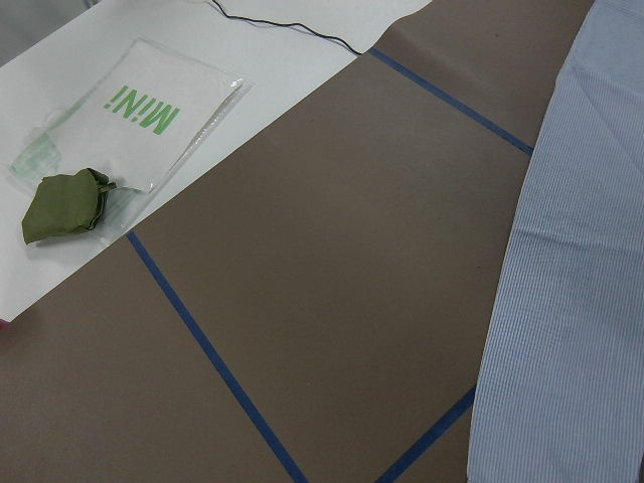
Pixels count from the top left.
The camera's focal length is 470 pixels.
how far away is the green pouch at pixel (67, 203) from the camera in this shot 0.708m or so.
Grasp planning: width of the green pouch at pixel (67, 203)? Maybe 0.128m.
